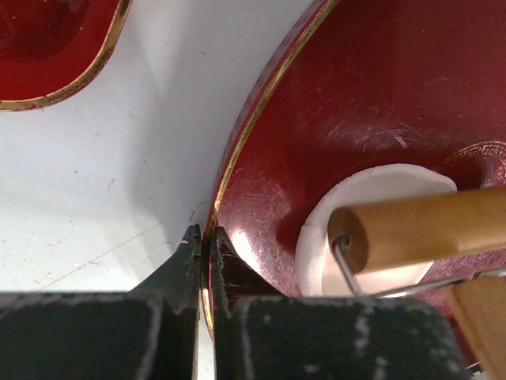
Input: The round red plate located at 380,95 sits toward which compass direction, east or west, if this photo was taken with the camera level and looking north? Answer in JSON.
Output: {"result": "east"}
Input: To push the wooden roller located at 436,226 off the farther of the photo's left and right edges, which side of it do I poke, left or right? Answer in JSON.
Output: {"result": "right"}
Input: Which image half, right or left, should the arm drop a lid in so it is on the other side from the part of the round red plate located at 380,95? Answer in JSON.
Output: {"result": "left"}
